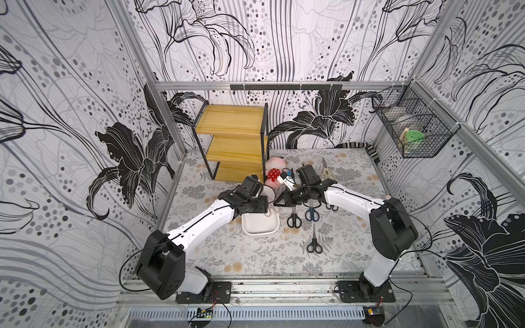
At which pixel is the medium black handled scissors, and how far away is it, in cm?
(314, 246), 85.8 cm
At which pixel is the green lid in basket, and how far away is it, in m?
(411, 135), 0.812 m
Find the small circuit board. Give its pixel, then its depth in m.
(205, 314), 0.739 m
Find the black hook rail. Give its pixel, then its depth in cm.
(233, 87), 92.1 cm
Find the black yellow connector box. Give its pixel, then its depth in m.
(374, 316), 0.725 m
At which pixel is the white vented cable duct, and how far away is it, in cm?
(317, 313), 71.0 cm
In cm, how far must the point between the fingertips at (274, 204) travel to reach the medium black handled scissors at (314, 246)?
25.0
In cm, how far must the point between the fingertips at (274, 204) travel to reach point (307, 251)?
24.4
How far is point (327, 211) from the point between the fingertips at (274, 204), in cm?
29.2
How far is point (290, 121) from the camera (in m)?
1.125
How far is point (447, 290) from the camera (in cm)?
75.5
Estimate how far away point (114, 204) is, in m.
0.733
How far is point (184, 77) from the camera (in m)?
0.921
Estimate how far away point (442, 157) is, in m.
0.785
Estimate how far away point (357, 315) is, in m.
0.708
